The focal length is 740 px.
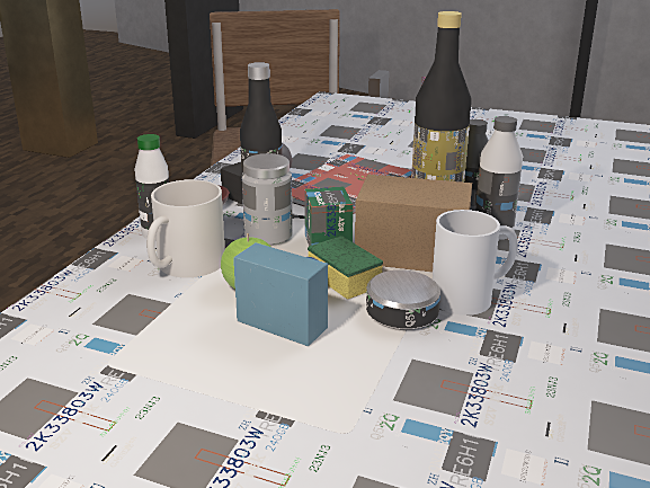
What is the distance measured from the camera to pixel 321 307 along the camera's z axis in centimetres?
81.7

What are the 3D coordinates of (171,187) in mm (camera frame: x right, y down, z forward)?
(-204, -75, 970)

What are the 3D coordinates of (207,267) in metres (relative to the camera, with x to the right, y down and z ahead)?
(-0.151, 0.030, 0.948)

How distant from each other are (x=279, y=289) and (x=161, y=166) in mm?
310

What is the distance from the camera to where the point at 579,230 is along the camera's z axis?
3.522 ft

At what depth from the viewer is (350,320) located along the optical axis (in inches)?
33.82

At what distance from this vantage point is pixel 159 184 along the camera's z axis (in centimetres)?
100.6

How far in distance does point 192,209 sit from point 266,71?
0.760ft

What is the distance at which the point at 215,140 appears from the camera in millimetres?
2390

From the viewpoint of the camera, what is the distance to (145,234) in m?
1.041

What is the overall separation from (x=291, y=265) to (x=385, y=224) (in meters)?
0.191

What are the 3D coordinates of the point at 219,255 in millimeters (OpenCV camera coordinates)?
(-138, 15, 957)

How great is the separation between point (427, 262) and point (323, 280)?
20.1 cm

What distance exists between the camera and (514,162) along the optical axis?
0.995m

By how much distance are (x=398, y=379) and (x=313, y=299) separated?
121 millimetres

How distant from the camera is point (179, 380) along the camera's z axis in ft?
2.485

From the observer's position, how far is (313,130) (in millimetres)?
1476
